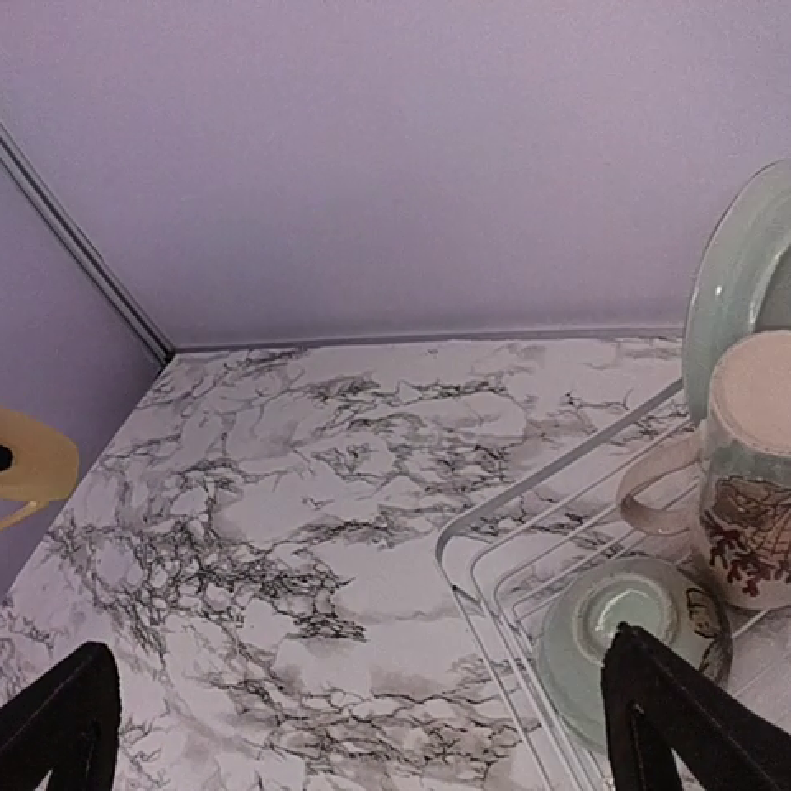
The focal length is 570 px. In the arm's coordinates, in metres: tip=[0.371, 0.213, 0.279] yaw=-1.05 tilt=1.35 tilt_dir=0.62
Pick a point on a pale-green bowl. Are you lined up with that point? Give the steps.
Pale-green bowl: pixel (577, 673)
Where the gripper would land if lowered straight down: below the picture
Gap right in the picture: about 0.029 m
Gap up in the picture: about 0.057 m
Picture right, in the arm's axes = (cos(yaw), sin(yaw)) = (cos(-1.05), sin(-1.05)) = (0.498, -0.867)
Picture up, in the arm's axes = (-sin(yaw), cos(yaw)) = (0.867, 0.498)
Move = gap right * picture right + gap up * picture up = 0.029 * (0.498, -0.867) + 0.057 * (0.867, 0.498) = (0.064, 0.003) m
New position = tip + move = (0.371, 0.213) + (0.064, 0.003) = (0.435, 0.216) m
Length of the move = sqrt(0.064^2 + 0.003^2) = 0.064 m
Lined up (within 0.02 m)? 0.064 >= 0.02, so no
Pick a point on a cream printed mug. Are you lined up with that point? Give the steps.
Cream printed mug: pixel (772, 478)
Where the gripper would land if lowered straight down: below the picture
Gap right in the picture: about 0.134 m
Gap up in the picture: about 0.081 m
Picture right, in the arm's axes = (cos(yaw), sin(yaw)) = (cos(-1.05), sin(-1.05)) = (0.498, -0.867)
Picture up, in the arm's axes = (-sin(yaw), cos(yaw)) = (0.867, 0.498)
Move = gap right * picture right + gap up * picture up = 0.134 * (0.498, -0.867) + 0.081 * (0.867, 0.498) = (0.137, -0.076) m
New position = tip + move = (0.371, 0.213) + (0.137, -0.076) = (0.508, 0.137) m
Length of the move = sqrt(0.137^2 + (-0.076)^2) = 0.157 m
Lined up (within 0.02 m)? 0.157 >= 0.02, so no
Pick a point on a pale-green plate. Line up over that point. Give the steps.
Pale-green plate: pixel (786, 272)
Where the gripper would land if lowered straight down: below the picture
Gap right in the picture: about 0.208 m
Gap up in the picture: about 0.182 m
Picture right, in the arm's axes = (cos(yaw), sin(yaw)) = (cos(-1.05), sin(-1.05)) = (0.498, -0.867)
Picture up, in the arm's axes = (-sin(yaw), cos(yaw)) = (0.867, 0.498)
Move = gap right * picture right + gap up * picture up = 0.208 * (0.498, -0.867) + 0.182 * (0.867, 0.498) = (0.261, -0.090) m
New position = tip + move = (0.371, 0.213) + (0.261, -0.090) = (0.632, 0.123) m
Length of the move = sqrt(0.261^2 + (-0.090)^2) = 0.276 m
Lined up before moving (within 0.02 m)? 0.276 >= 0.02, so no
